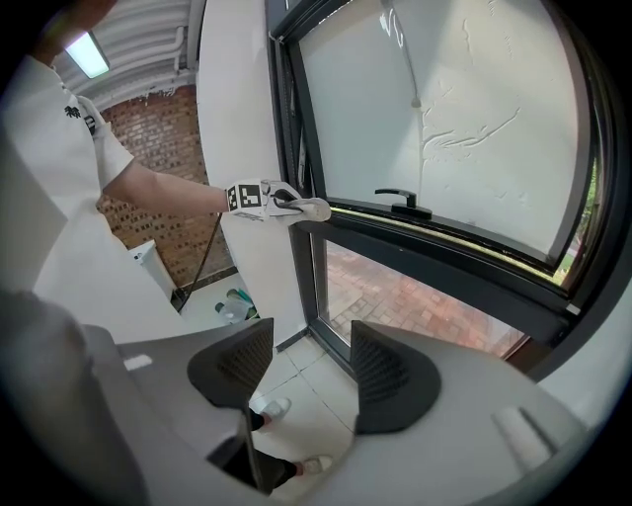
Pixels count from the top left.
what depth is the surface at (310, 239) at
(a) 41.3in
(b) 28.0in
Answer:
b
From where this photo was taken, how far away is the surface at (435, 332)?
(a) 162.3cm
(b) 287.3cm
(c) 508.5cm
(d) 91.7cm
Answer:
d
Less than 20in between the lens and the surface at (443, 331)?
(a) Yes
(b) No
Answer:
b
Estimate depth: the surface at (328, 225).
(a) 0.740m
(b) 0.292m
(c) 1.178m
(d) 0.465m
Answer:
d
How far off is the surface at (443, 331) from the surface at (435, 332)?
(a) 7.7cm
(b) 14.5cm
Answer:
a
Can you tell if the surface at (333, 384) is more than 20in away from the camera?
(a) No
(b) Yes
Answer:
b
